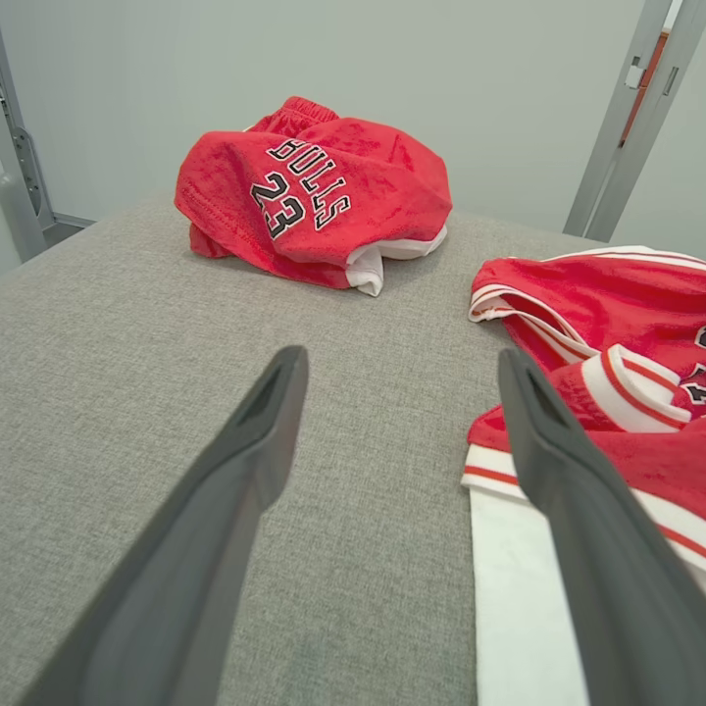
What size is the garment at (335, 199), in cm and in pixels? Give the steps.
True size: about 17.1 cm
Endpoints: (185, 159), (444, 228)
Size in pixels = sqrt((444 - 185)^2 + (228 - 159)^2) = 268 px
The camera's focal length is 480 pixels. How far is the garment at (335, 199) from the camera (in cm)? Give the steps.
Depth = focal length * true size / size in pixels = 480 * 17.1 / 268 = 30.6 cm
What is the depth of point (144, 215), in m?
0.389
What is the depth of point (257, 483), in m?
0.077
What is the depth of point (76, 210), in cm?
93.6
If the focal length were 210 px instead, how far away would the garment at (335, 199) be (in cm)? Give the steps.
Depth = focal length * true size / size in pixels = 210 * 17.1 / 268 = 13.4 cm
